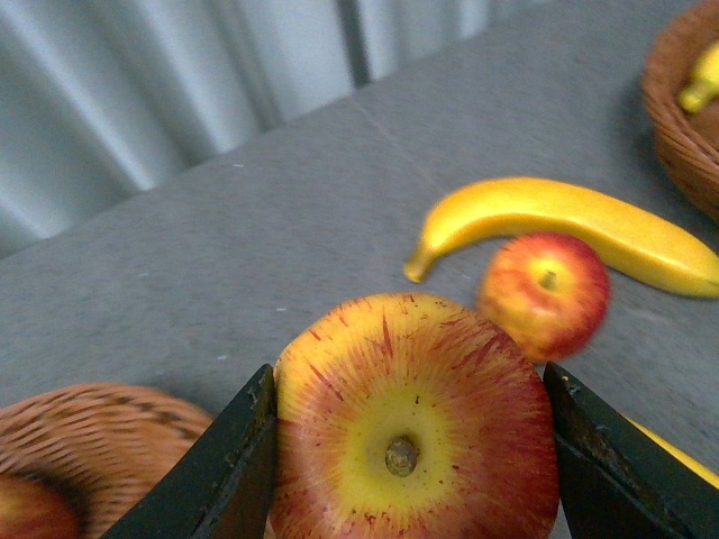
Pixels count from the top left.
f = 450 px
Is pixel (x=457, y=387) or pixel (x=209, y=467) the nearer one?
pixel (x=209, y=467)
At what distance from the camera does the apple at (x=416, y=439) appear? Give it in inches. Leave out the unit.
3.6
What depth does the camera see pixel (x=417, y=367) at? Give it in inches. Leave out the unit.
3.6
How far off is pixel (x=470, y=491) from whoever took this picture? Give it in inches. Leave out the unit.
3.3
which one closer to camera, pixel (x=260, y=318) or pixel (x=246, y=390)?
pixel (x=246, y=390)
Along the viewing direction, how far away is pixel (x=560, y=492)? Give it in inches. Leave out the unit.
3.3
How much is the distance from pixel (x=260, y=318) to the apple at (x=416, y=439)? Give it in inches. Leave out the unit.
9.8
